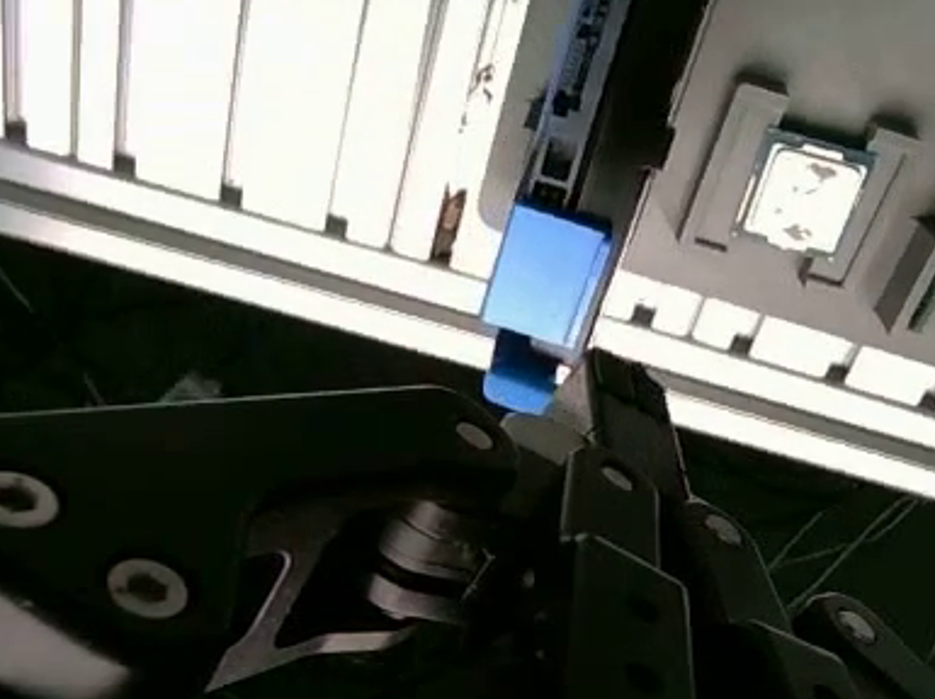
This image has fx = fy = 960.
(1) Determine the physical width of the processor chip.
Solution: ~3.5 centimeters
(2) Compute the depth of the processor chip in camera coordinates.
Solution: ~31.7 centimeters
